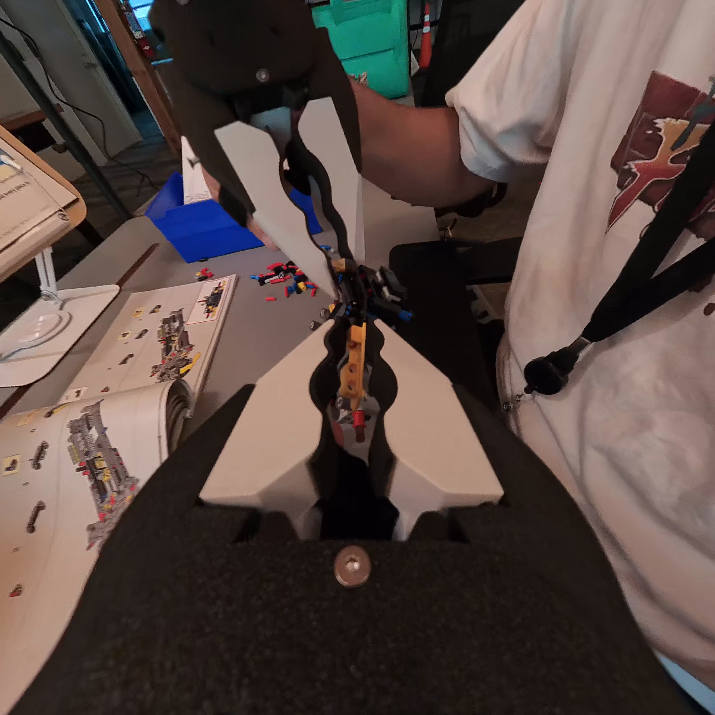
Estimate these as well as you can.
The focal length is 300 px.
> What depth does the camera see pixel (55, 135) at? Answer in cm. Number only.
349.7
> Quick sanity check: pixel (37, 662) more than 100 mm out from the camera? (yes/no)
yes
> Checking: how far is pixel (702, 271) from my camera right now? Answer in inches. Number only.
6.1
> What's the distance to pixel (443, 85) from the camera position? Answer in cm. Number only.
110.1
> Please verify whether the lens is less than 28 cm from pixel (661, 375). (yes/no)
yes
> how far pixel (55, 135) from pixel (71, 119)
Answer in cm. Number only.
48.3
